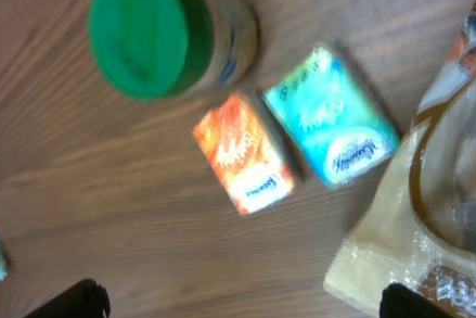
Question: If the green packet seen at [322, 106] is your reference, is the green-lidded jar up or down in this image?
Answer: Up

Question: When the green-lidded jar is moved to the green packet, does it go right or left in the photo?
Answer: Right

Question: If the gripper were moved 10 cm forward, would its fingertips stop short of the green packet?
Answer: Yes

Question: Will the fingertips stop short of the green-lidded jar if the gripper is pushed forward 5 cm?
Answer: Yes

